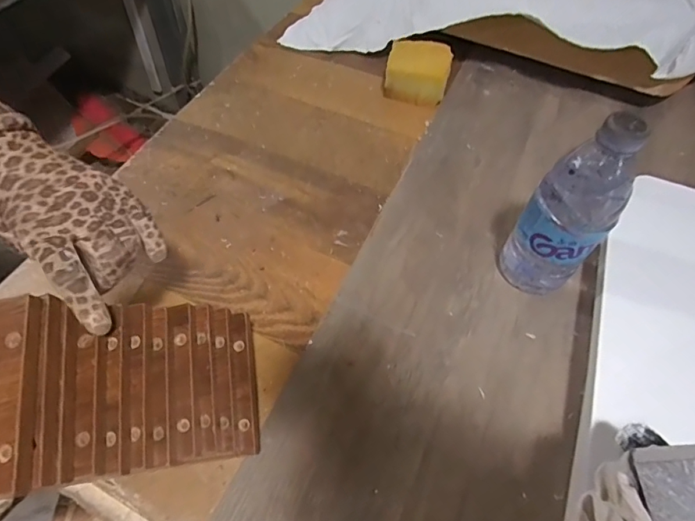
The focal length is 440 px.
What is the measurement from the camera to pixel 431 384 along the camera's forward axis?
0.41 metres

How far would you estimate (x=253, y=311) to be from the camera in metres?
0.45

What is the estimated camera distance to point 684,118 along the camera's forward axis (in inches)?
24.90

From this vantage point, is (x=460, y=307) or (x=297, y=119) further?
(x=297, y=119)

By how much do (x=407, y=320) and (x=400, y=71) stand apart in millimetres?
351

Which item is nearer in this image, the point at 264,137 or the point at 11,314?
the point at 11,314

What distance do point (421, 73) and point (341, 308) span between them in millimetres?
348

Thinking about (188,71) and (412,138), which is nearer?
(412,138)

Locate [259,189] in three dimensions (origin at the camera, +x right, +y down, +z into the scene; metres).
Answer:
(-0.108, -0.087, 0.539)

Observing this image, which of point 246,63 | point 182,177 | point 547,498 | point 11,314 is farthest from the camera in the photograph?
point 246,63

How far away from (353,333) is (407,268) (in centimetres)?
9.8

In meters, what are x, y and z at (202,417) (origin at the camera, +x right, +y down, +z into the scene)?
(-0.110, 0.118, 0.331)

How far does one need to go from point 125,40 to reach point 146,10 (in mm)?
225

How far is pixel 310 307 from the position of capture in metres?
0.46

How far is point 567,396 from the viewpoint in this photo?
409mm

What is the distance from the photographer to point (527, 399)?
409 mm

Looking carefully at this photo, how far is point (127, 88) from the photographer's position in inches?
68.53

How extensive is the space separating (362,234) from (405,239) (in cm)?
4.8

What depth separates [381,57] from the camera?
0.70 metres

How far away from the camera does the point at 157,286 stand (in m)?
0.46

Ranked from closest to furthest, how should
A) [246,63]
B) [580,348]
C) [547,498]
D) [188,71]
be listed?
[547,498] < [580,348] < [246,63] < [188,71]

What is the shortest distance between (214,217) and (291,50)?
362mm

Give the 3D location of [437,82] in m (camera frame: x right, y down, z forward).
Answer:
(0.122, -0.244, 0.616)
